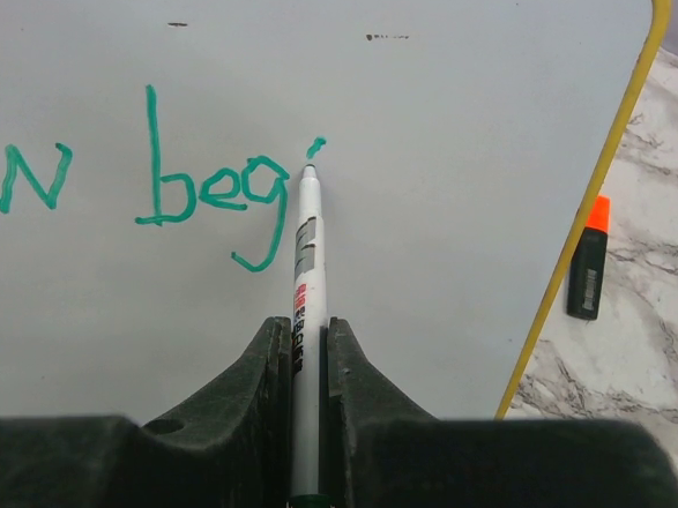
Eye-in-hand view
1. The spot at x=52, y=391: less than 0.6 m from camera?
Yes
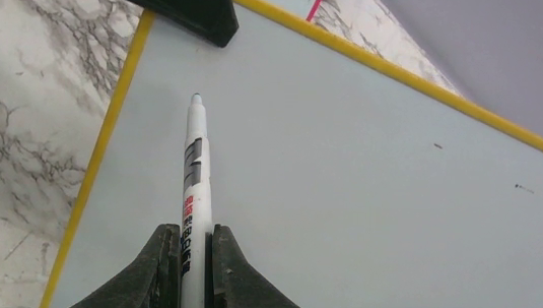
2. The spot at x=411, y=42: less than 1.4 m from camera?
Yes
